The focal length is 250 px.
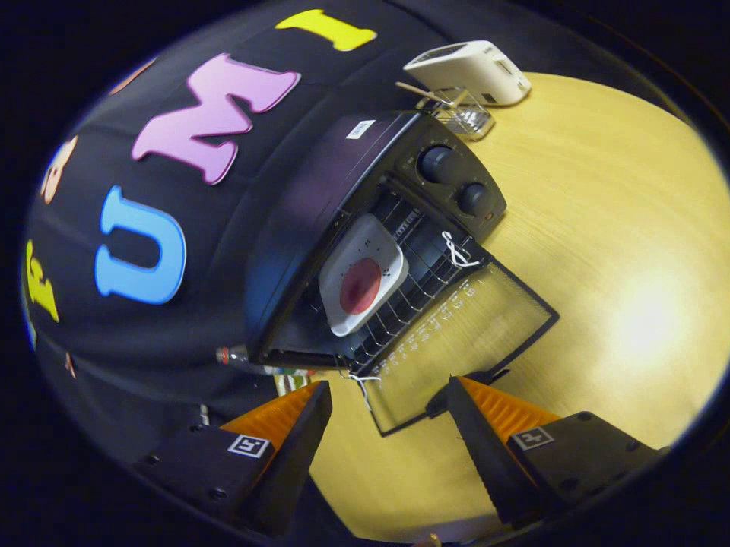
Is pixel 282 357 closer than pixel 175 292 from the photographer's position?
Yes

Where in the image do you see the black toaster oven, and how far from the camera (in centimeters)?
(321, 206), 20.9 centimeters

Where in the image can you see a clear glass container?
[461, 110]

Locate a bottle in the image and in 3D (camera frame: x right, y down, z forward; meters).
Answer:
(238, 357), at (-0.215, 0.156, 0.356)

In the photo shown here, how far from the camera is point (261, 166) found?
1.640 feet

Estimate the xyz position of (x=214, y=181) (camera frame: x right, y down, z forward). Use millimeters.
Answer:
(-357, -248, 466)

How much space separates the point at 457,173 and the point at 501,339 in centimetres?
20.1

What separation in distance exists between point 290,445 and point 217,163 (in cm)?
61.1

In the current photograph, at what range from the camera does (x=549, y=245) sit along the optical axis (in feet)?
0.736

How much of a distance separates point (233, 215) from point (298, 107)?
336 mm

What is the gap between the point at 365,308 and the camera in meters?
0.279

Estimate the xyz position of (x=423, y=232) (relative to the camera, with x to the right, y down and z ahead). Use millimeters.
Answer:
(76, -64, 320)

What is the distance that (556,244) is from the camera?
218mm

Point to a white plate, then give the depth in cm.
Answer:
(359, 251), 32.6 cm

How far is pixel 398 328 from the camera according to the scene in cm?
28.9

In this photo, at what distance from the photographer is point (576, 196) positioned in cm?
20.7

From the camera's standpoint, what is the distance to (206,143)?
1.320 feet

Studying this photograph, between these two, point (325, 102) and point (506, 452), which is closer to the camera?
point (506, 452)

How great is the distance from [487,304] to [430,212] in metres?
0.137

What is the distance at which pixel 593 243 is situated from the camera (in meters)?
0.184
